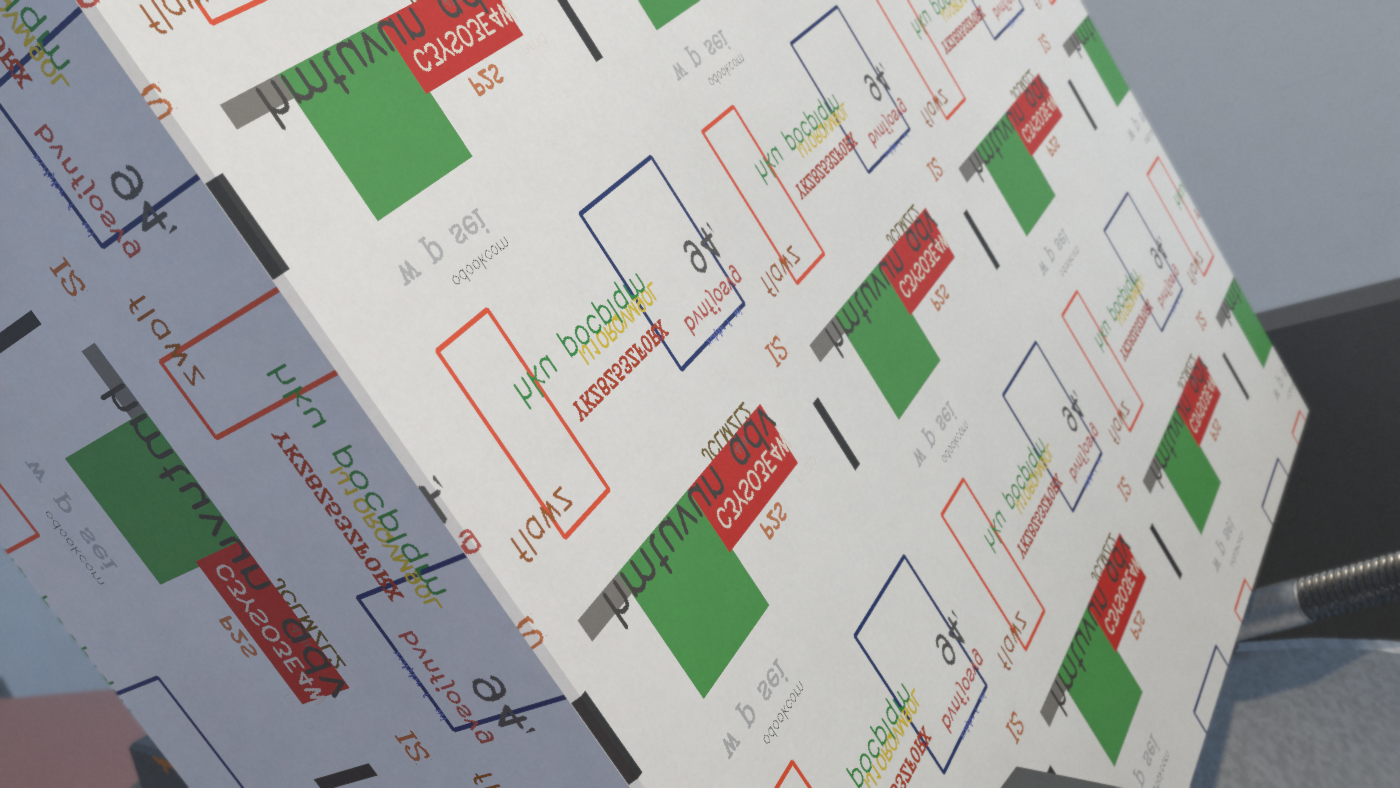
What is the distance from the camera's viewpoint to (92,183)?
0.480 ft

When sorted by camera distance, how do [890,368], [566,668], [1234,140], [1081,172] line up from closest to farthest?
[566,668]
[890,368]
[1081,172]
[1234,140]

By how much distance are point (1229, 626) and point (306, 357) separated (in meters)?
0.169

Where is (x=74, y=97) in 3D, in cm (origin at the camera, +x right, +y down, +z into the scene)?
(-5.4, -2.5, 14.2)

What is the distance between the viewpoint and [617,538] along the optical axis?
6.40 inches

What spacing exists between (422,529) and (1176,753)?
0.429 ft

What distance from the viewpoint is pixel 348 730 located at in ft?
0.556

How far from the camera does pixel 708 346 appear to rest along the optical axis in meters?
0.183

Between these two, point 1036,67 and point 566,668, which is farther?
point 1036,67

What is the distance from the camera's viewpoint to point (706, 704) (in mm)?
164

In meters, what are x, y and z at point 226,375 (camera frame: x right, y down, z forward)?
(-0.043, -0.002, 0.151)

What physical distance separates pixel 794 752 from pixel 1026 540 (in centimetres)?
6.2

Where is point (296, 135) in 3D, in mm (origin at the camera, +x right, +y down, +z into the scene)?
(-36, -23, 148)

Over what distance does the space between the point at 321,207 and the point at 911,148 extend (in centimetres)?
10.7

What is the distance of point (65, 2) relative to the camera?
0.137 metres

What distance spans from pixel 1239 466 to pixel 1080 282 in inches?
1.97

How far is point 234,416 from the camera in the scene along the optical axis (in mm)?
153

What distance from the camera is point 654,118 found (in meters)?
0.189

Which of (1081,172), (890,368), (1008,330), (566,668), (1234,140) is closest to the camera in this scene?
(566,668)

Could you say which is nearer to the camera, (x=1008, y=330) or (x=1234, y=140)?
(x=1008, y=330)

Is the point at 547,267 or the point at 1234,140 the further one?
the point at 1234,140

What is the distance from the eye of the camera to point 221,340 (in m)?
0.149

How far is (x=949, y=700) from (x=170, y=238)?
0.342ft
